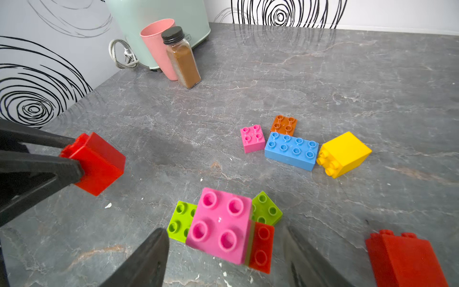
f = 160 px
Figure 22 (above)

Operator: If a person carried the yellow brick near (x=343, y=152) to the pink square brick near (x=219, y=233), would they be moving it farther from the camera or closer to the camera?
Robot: closer
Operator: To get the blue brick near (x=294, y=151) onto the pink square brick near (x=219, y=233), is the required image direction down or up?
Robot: down
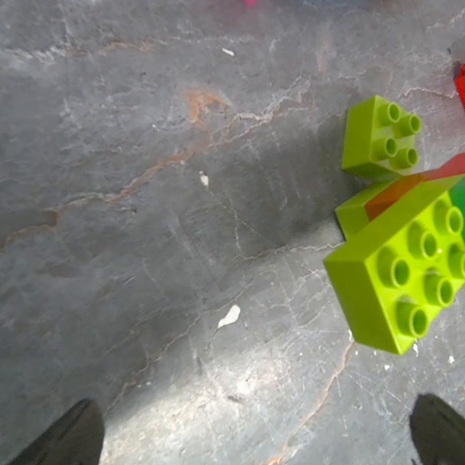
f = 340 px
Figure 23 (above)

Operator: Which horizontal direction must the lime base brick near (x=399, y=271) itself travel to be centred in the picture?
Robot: left
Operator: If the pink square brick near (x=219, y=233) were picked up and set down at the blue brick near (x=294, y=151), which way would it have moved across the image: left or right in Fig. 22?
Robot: right
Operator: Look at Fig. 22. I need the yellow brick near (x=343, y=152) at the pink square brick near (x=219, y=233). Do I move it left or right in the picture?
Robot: left
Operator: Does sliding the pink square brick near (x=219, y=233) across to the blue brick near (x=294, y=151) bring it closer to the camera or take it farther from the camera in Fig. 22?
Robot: farther
